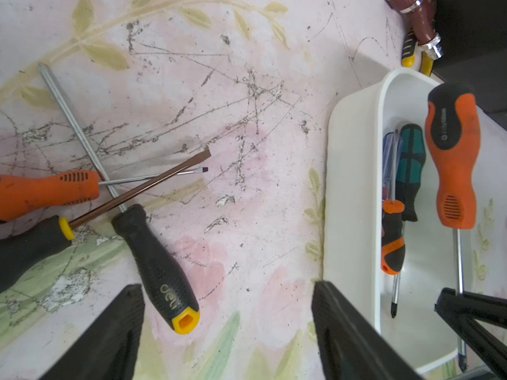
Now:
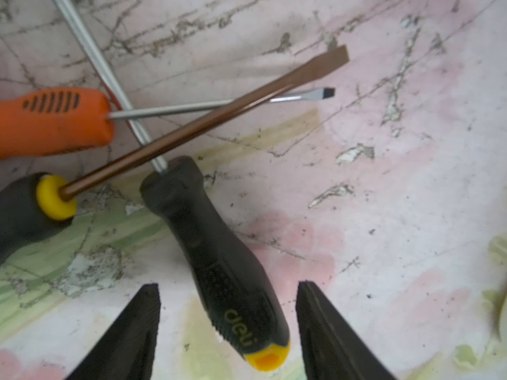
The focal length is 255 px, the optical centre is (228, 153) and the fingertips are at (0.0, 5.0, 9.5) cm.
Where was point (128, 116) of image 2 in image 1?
[108, 183]
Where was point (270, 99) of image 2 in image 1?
[178, 173]
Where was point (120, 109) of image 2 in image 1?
[104, 180]
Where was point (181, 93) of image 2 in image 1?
[133, 172]
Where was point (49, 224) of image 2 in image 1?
[65, 241]
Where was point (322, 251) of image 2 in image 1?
[216, 260]
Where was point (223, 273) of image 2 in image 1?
[160, 264]
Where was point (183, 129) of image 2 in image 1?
[136, 188]
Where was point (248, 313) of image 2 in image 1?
[174, 287]
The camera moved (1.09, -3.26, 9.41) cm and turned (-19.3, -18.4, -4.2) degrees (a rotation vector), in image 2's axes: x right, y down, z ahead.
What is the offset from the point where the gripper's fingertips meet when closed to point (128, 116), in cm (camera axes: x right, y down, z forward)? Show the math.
Match in image 1: (108, 183)
Lens distortion: small
With the camera's turn undone = (108, 183) rotated by (19.3, 18.4, 4.2) degrees = (198, 91)
Shift in x = 198 − 128 = 70 px
Pixels from centre = 198 − 228 = -30 px
Depth = (focal length × move right − pixels from centre × move ahead) ÷ shift = (255 × 1.09 − (-30) × 9.41) ÷ 70 = (277.95 − (-282.3)) ÷ 70 = 560.25 ÷ 70 = 8.0 cm
Right of the camera = (x − centre x) × depth ÷ focal length = (128 − 228) × 8.0 ÷ 255 = -3.1 cm
Down from the camera = (y − centre y) × depth ÷ focal length = (116 − 153) × 8.0 ÷ 255 = -1.2 cm
Offset = (right, down, depth) − fingertips = (-3.1, -1.2, 8.0) − (0.0, 5.0, 9.5) = (-3.1, -6.2, -1.5) cm
Would closing now pinch that exact spot? no
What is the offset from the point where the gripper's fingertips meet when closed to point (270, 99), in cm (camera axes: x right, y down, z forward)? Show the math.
Match in image 1: (178, 173)
Lens distortion: small, but non-square pixels can throw off triangulation
Depth ≈ 8.1 cm
Right of the camera = (x − centre x) × depth ÷ focal length = (270 − 228) × 8.1 ÷ 255 = 1.3 cm
Down from the camera = (y − centre y) × depth ÷ focal length = (99 − 153) × 8.1 ÷ 255 = -1.7 cm
Offset = (right, down, depth) − fingertips = (1.3, -1.7, 8.1) − (0.0, 5.0, 9.5) = (1.3, -6.7, -1.4) cm
Would closing now pinch that exact spot? no
